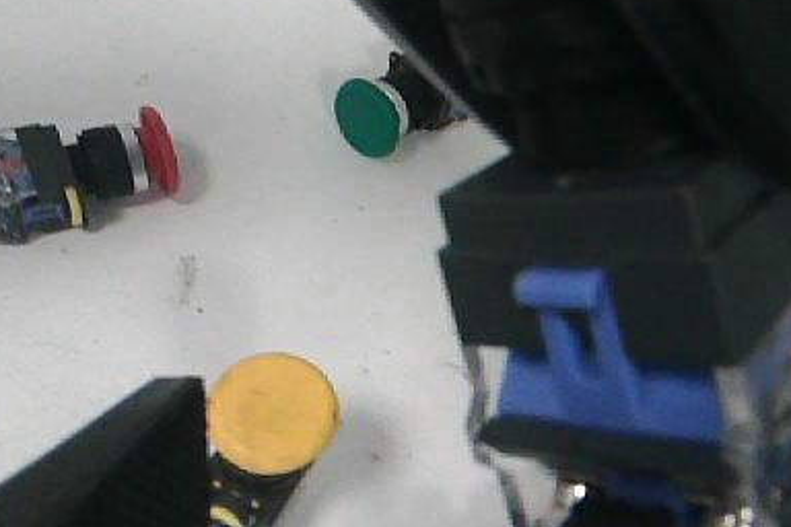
would the green button at (x=373, y=124) be more than 19 millimetres across Answer: yes
